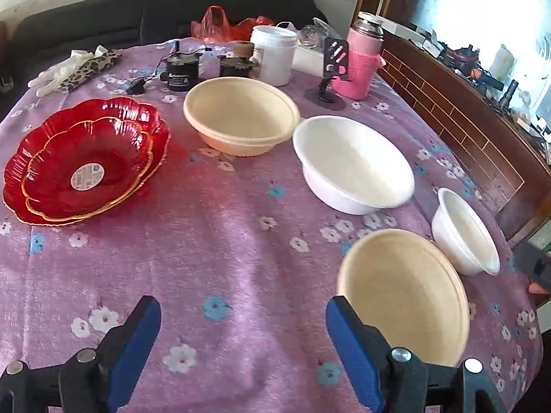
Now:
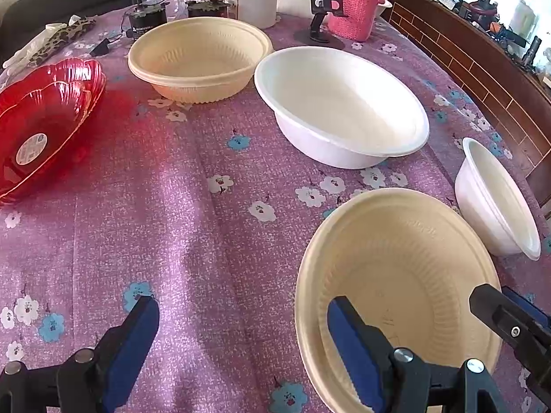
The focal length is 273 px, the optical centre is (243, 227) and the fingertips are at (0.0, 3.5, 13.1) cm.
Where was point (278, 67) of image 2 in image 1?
[307, 134]
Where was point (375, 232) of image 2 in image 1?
[377, 259]
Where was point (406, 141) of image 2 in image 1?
[398, 196]
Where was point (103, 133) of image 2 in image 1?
[161, 173]
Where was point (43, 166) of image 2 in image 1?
[123, 198]
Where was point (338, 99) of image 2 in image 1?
[349, 161]
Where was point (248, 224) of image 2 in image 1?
[291, 254]
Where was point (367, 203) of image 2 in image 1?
[373, 240]
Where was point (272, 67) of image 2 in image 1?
[303, 135]
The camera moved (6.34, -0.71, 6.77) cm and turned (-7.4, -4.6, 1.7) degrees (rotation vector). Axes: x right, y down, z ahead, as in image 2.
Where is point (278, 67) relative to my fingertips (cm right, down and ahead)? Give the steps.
In image 1: (307, 134)
Lens distortion: large, but it mostly cancels out here
Without the rotation = (307, 134) rotated by (7.4, 4.6, -1.7) degrees = (331, 87)
Shift in x = 331 - 278 = 53 px
Pixels from centre = 331 - 243 = 88 px
Depth = (focal length * move right - pixels from centre * move ahead) / shift = (273 * 6.34 - 88 * 6.77) / 53 = (1730.82 - 595.76) / 53 = 1135.06 / 53 = 21.4 cm
Right of the camera ≈ 3.1 cm
Down from the camera ≈ -14.4 cm
Offset = (right, down, depth) - fingertips = (3.1, -14.4, 21.4) - (0.0, 3.5, 13.1) = (3.1, -17.9, 8.3) cm
If I closed now, would that point be between the fingertips? no
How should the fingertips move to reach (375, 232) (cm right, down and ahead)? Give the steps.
In image 1: (377, 259)
Lens distortion: too large to triangulate
Depth by eye ≈ 16.2 cm
Right of the camera ≈ 8.5 cm
Down from the camera ≈ 0.4 cm
Offset = (right, down, depth) - fingertips = (8.5, 0.4, 16.2) - (0.0, 3.5, 13.1) = (8.5, -3.1, 3.1) cm
If I closed now, would that point be between the fingertips? no
